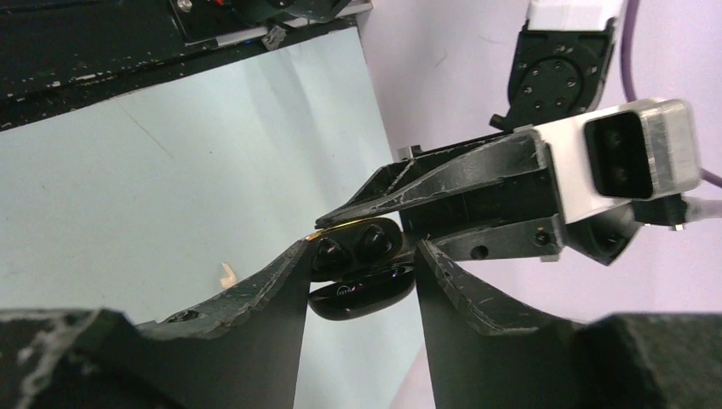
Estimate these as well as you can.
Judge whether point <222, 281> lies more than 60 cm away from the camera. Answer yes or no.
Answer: no
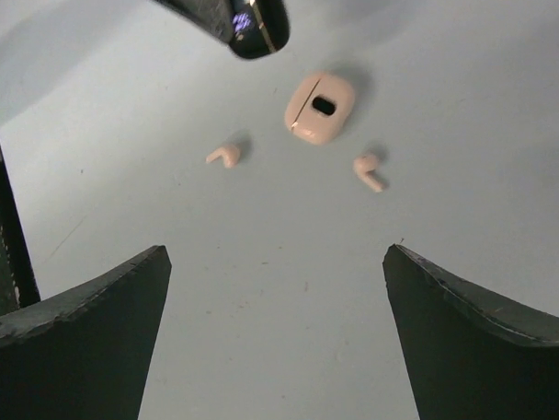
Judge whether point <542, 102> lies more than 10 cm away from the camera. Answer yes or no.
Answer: yes
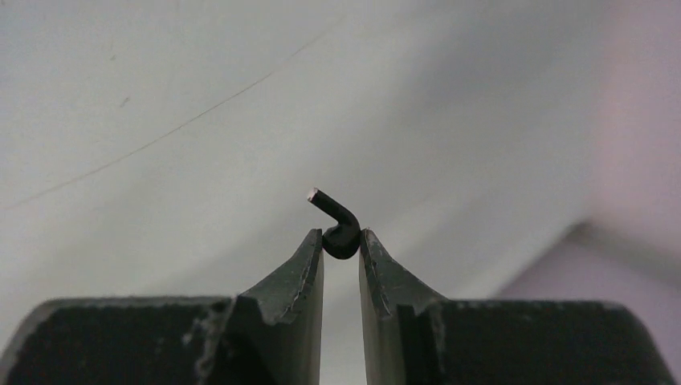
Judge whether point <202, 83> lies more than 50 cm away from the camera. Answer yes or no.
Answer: no
